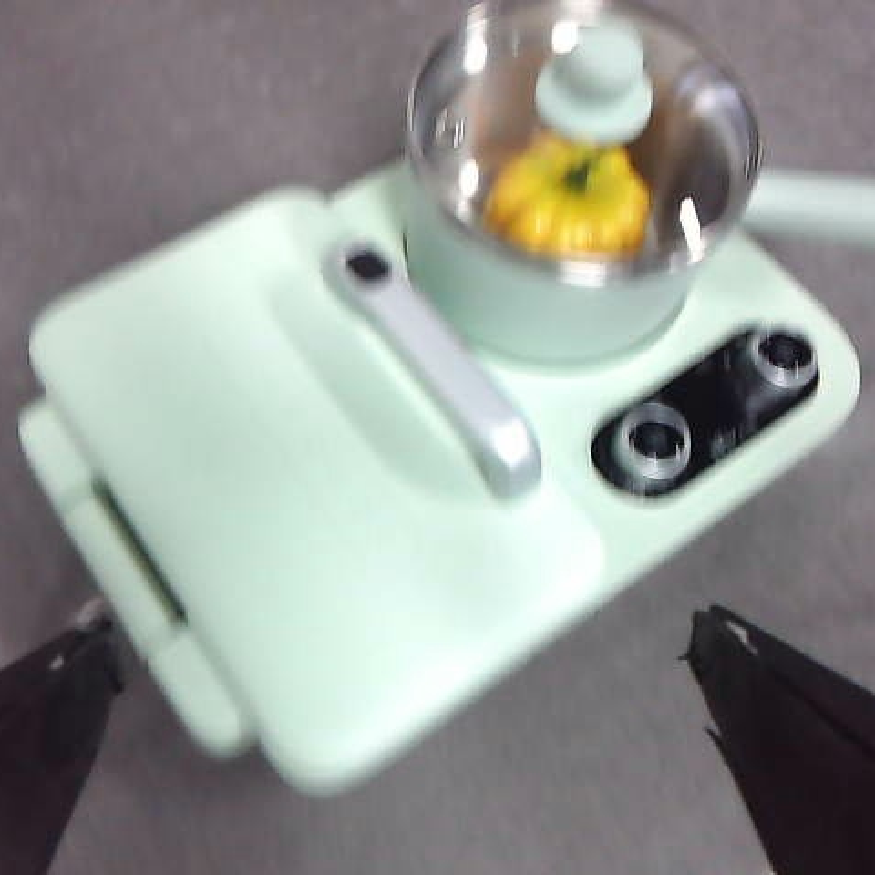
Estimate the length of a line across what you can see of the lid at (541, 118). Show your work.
Actual span ≈ 15.3 cm
Edges: (421, 70), (746, 200)
Span in pixels = √((746 − 421)² + (200 − 70)²) = 350 px
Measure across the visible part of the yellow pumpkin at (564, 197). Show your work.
Actual span ≈ 7.7 cm
Edges: (492, 185), (648, 212)
Span in pixels = √((648 − 492)² + (212 − 185)²) = 158 px
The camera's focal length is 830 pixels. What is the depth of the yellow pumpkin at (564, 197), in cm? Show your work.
Distance from the camera = focal length × actual span ÷ span in pixels = 830 × 7.7 ÷ 158 = 40.4 cm
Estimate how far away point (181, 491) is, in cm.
35.5
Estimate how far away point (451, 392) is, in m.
0.338
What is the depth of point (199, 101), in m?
0.551
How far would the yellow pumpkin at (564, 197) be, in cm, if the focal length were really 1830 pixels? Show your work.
Distance from the camera = focal length × actual span ÷ span in pixels = 1830 × 7.7 ÷ 158 = 89.2 cm
